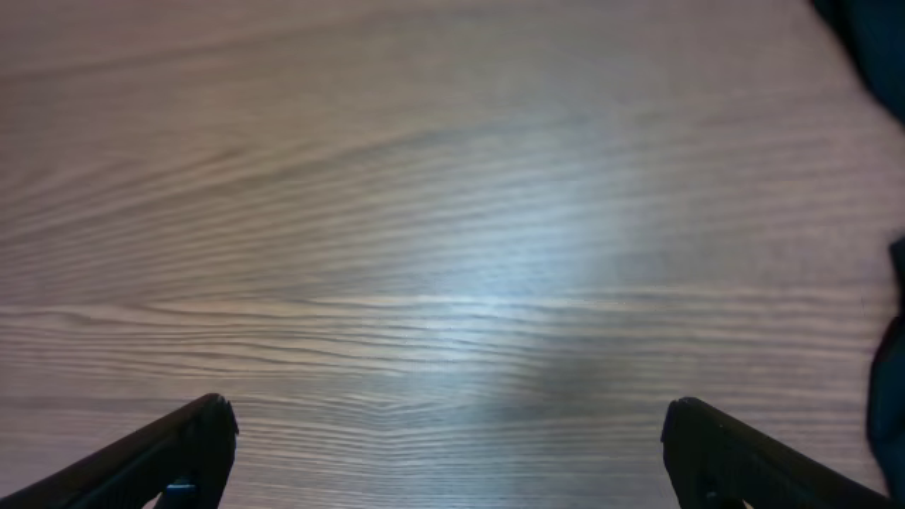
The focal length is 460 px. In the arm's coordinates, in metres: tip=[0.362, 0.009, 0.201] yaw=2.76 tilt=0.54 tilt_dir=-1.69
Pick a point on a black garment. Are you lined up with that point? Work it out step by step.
Black garment: at (859, 30)
Where the gripper would land: (499, 334)
Error right in the image ≈ 0.218 m
Error up in the image ≈ 0.187 m
Image right, in the arm's axes = (cos(yaw), sin(yaw)) = (cos(2.76), sin(2.76)) = (-0.928, 0.372)
Image up, in the arm's axes = (-sin(yaw), cos(yaw)) = (-0.372, -0.928)
Move = error right × image right + error up × image up = 0.218 × (-0.928, 0.372) + 0.187 × (-0.372, -0.928) = (-0.272, -0.092) m
New position = tip + move = (0.362, 0.009) + (-0.272, -0.092) = (0.090, -0.083) m
Length of the move = √((-0.272)² + (-0.092)²) = 0.287 m
Lined up (within 0.02 m)? 0.287 ≥ 0.02, so no
